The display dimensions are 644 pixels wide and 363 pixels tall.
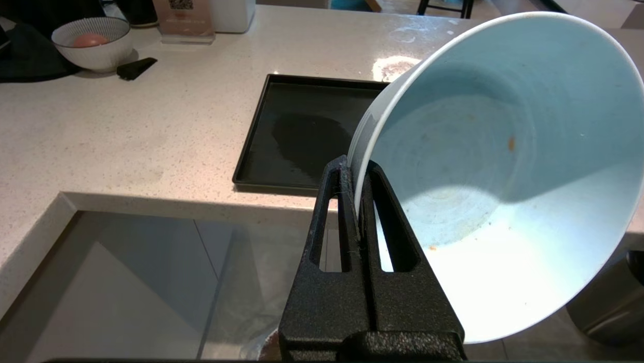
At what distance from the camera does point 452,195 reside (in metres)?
0.207

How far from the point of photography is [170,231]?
0.717 metres

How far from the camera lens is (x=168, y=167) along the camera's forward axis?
0.426 meters

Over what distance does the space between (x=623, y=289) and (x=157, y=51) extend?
1365 mm

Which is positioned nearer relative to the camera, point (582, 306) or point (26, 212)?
point (26, 212)

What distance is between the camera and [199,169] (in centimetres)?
42.6

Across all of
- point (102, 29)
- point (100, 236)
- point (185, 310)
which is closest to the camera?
point (100, 236)

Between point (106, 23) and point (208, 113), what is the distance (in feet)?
0.892

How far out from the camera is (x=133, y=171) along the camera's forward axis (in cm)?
41.9

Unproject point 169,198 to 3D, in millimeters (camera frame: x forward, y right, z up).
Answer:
(393, -180, -20)

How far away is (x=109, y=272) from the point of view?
521mm

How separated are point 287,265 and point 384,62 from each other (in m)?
0.828

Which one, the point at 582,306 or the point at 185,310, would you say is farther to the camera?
the point at 582,306

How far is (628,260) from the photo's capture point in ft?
3.220

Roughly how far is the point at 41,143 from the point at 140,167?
5.84 inches

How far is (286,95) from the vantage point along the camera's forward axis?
1.754 feet

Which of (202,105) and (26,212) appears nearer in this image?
(26,212)

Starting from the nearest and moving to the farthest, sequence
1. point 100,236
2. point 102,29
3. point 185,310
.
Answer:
1. point 100,236
2. point 102,29
3. point 185,310

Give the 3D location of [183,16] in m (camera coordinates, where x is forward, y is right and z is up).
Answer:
(0.629, -0.261, 0.309)

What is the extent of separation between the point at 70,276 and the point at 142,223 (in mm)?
173

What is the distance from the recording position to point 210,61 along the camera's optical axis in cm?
60.9

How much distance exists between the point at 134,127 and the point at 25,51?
252 mm

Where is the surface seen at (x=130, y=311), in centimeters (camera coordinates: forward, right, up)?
(58.7, -34.0, -22.9)
